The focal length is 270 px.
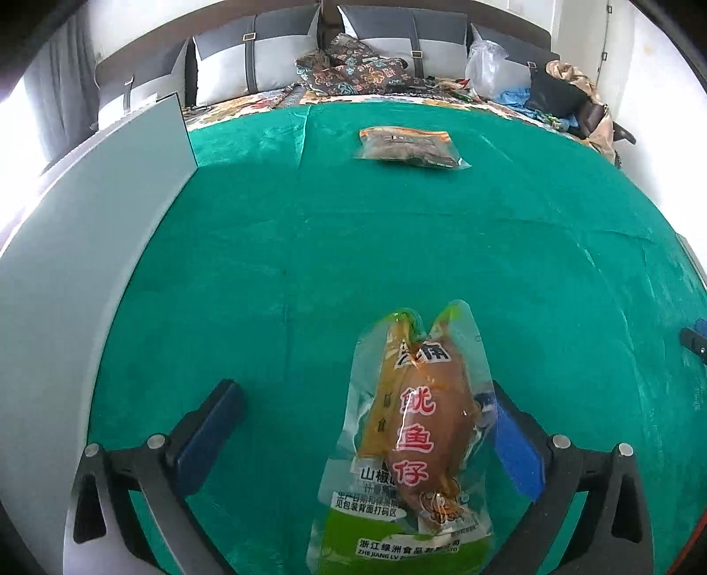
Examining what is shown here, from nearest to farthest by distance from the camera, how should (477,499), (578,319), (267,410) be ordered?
1. (477,499)
2. (267,410)
3. (578,319)

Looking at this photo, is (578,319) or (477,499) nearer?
(477,499)

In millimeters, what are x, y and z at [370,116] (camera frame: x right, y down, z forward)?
(20, -260, 313)

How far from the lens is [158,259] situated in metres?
0.157

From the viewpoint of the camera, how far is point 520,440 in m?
0.068

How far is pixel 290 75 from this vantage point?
0.736 m

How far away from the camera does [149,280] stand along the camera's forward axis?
0.146m

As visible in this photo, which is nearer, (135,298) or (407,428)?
(407,428)

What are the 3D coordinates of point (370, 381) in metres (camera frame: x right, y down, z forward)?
(0.005, 0.031, 0.106)

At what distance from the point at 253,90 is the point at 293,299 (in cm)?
109.8

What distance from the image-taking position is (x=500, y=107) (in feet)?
2.428

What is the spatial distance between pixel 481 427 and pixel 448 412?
0.019m

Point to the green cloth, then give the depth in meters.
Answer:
[398, 247], 0.158 meters

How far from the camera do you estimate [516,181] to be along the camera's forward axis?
22.0 cm

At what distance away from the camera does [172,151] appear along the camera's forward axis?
184 mm

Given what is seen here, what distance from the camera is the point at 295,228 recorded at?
0.553ft

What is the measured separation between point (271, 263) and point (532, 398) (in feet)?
0.513

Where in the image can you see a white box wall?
(88, 247)

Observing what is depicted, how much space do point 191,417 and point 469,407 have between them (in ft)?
0.316
